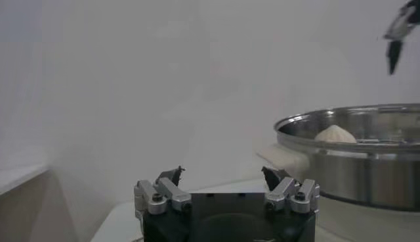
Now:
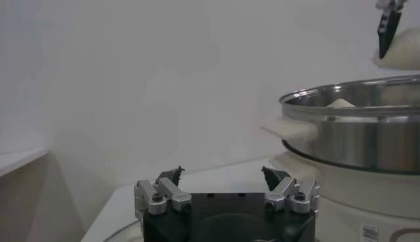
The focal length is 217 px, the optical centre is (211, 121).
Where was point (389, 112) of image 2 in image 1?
[378, 149]
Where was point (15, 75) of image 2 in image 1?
[20, 93]
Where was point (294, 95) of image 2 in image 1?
[289, 120]
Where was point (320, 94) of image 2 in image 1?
[314, 119]
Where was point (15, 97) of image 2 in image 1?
[19, 115]
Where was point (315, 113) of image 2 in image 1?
[308, 145]
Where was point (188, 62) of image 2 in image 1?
[188, 82]
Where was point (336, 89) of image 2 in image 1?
[330, 114]
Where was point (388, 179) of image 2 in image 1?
[378, 213]
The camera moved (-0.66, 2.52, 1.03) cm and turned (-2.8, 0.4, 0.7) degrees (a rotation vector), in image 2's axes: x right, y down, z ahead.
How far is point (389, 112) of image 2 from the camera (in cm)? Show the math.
Match in image 1: (378, 149)
Lens distortion: small
With the camera's turn undone = (378, 149) rotated by (2.8, -0.4, -0.7) degrees = (375, 136)
Shift in y = 136 − 112 = 24 px
Pixels from centre = 136 − 121 = 15 px
Depth = (focal length × move down − pixels from centre × move ahead) / shift = (217 × 2.52 − 15 × 1.03) / 24 = (546.84 − 15.45) / 24 = 531.39 / 24 = 22.1 cm
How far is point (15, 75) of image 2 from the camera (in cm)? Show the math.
Match in image 1: (20, 93)
Lens distortion: small
With the camera's turn undone = (20, 93) rotated by (2.8, -0.4, -0.7) degrees = (15, 84)
Shift in y = 84 − 75 = 9 px, too small to triangulate
Depth by eye ≈ 58.3 cm
